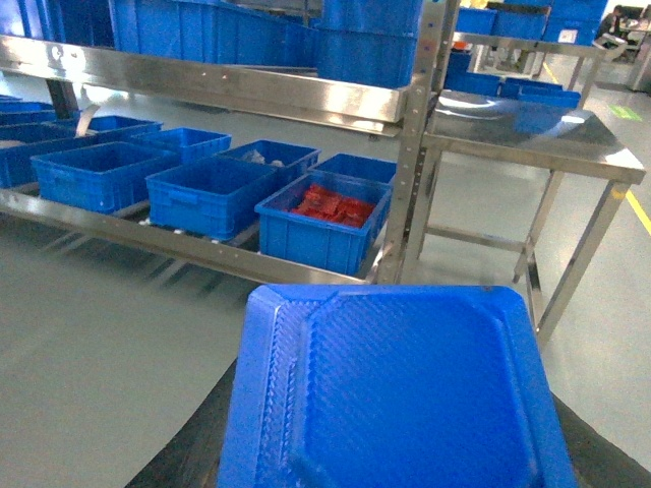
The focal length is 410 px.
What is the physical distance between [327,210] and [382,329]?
56.67 inches

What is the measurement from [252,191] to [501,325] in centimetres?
145.2

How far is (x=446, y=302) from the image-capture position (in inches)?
2.73

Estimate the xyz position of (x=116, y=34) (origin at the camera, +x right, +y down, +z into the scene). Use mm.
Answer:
(-598, -606, 1121)

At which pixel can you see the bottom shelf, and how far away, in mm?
[183,244], 1366 mm

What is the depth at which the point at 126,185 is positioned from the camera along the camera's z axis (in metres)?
1.481

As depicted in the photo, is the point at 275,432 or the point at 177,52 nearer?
the point at 275,432

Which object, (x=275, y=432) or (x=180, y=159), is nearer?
(x=275, y=432)

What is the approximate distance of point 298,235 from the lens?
1.247 metres

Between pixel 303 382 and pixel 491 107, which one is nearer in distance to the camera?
pixel 303 382

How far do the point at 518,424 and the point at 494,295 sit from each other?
0.068ft

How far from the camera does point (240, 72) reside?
3.244ft

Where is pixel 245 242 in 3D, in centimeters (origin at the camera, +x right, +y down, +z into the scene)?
(-29.9, -3.9, 138.8)

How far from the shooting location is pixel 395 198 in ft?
3.844

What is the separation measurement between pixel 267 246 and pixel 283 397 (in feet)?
4.122

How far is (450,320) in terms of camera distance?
68 millimetres

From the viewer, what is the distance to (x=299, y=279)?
127.9cm

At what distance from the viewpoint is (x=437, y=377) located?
0.213 ft
